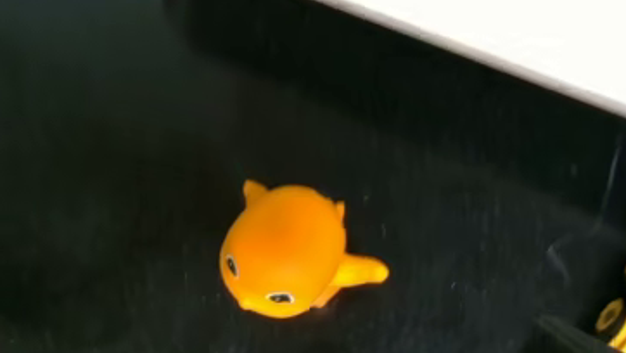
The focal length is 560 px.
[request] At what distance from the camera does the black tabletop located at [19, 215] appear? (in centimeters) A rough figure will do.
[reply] about 41 cm
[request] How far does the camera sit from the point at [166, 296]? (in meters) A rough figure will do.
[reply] about 0.39 m
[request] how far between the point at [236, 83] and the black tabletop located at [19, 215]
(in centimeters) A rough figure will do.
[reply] about 20 cm
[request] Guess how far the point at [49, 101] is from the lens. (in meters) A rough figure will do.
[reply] about 0.44 m
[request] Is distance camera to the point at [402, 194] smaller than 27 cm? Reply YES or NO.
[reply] NO
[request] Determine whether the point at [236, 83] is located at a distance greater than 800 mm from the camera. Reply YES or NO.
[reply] NO
